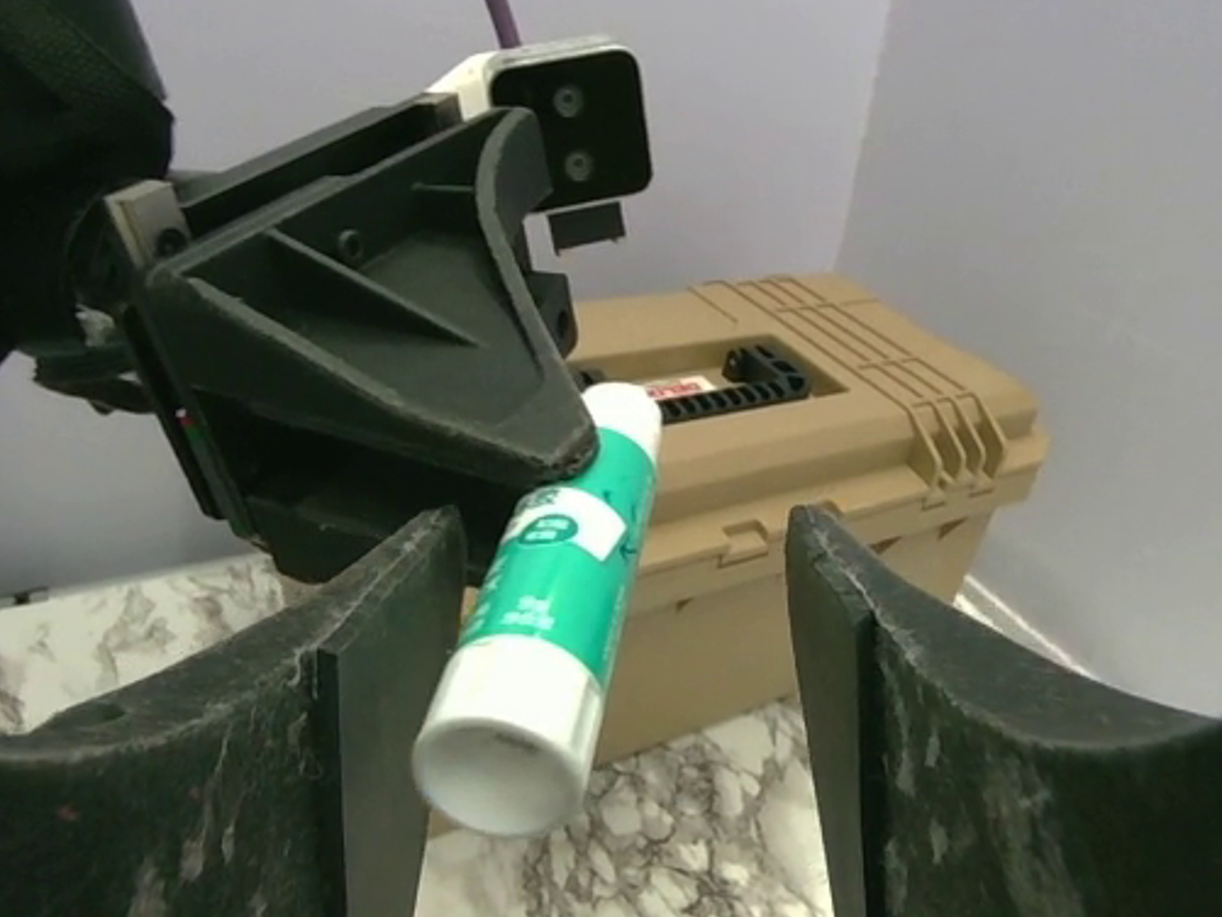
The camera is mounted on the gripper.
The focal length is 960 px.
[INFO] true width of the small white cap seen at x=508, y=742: 0.7 inches.
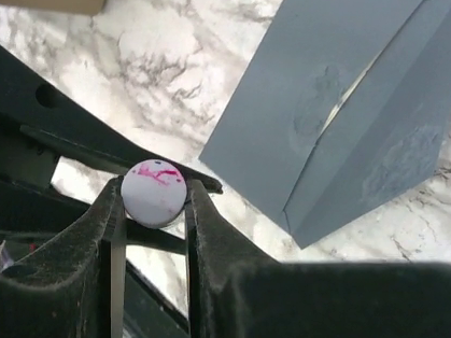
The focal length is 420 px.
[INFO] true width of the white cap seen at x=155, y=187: 0.7 inches.
